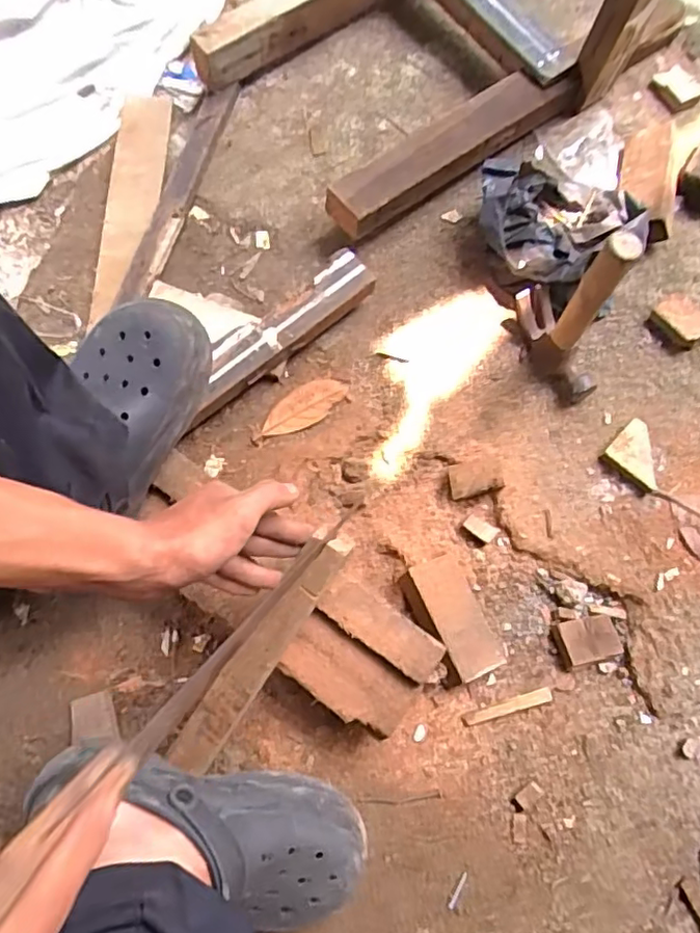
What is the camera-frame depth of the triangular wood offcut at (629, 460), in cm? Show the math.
Edges: (603, 450), (657, 490)
True size parallel to the image plane ≈ 7.1 cm
Apparent size = sqrt((657 - 603)^2 + (490 - 450)^2) = 67 px
Focal length ≈ 620 px
Distance from the camera = focal length * true size / apparent size = 620 * 7.1 / 67 = 65.7 cm
